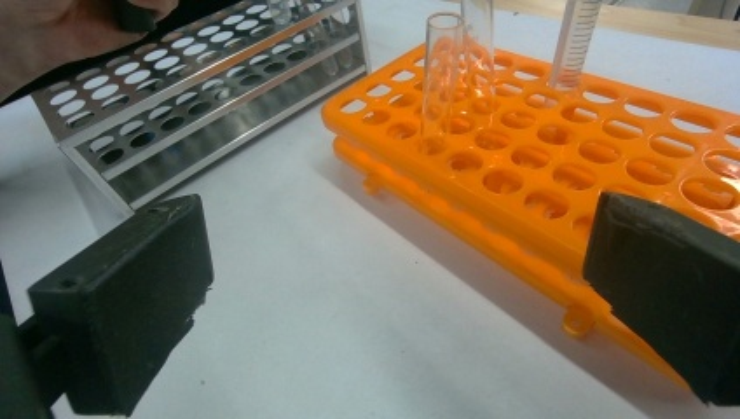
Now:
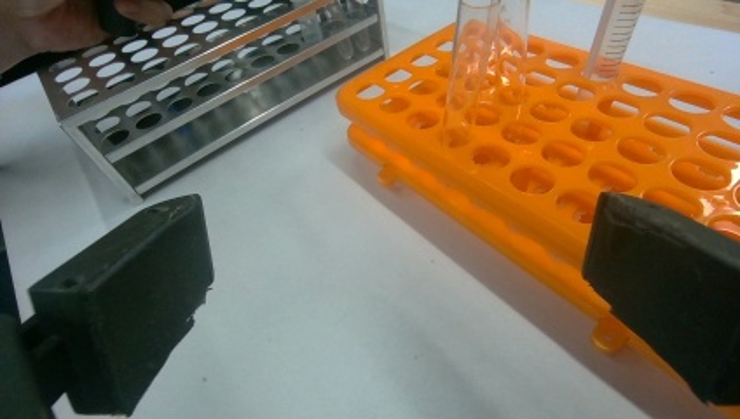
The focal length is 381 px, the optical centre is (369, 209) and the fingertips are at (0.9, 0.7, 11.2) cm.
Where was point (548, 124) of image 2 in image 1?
[517, 131]
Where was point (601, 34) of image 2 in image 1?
[561, 46]
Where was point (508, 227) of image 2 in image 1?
[485, 227]
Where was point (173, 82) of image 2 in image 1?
[165, 102]
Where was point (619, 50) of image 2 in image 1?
[578, 61]
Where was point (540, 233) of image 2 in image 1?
[512, 230]
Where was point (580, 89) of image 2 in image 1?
[546, 98]
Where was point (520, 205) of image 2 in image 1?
[494, 206]
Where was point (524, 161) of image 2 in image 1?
[495, 165]
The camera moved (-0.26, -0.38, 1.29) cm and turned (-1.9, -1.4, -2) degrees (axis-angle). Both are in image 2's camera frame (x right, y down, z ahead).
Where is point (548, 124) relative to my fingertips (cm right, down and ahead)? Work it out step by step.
Same point in image 1: (517, 131)
Lens distortion: small
With the camera's turn undone = (517, 131) rotated by (1.9, 1.4, 2) degrees = (532, 122)
Disparity in x = 532 − 548 = -16 px
Pixels from centre = 532 − 369 = 163 px
Depth = (focal length × move right − pixels from centre × move ahead) ÷ disparity = (381 × (-0.26) − 163 × 1.29) ÷ (-16) = (-99.06 − 210.27) ÷ (-16) = -309.33 ÷ (-16) = 19.3 cm
Right of the camera = (x − centre x) × depth ÷ focal length = (548 − 369) × 19.3 ÷ 381 = 9.1 cm
Down from the camera = (y − centre y) × depth ÷ focal length = (124 − 209) × 19.3 ÷ 381 = -4.3 cm
Offset = (right, down, depth) − fingertips = (9.1, -4.3, 19.3) − (0.9, 0.7, 11.2) = (8.2, -5.0, 8.1) cm
Between the fingers? no
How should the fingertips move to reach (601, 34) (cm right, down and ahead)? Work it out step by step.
Same point in image 1: (561, 46)
Lens distortion: small
With the camera's turn undone = (561, 46) rotated by (1.9, 1.4, 2) degrees = (582, 36)
Disparity in x = 582 − 601 = -19 px
Pixels from centre = 582 − 369 = 213 px
Depth = (focal length × move right − pixels from centre × move ahead) ÷ disparity = (381 × (-0.26) − 213 × 1.29) ÷ (-19) = (-99.06 − 274.77) ÷ (-19) = -373.83 ÷ (-19) = 19.7 cm
Right of the camera ≈ 12.1 cm
Down from the camera ≈ -9.2 cm
Offset = (right, down, depth) − fingertips = (12.1, -9.2, 19.7) − (0.9, 0.7, 11.2) = (11.2, -9.9, 8.5) cm
Between the fingers? no
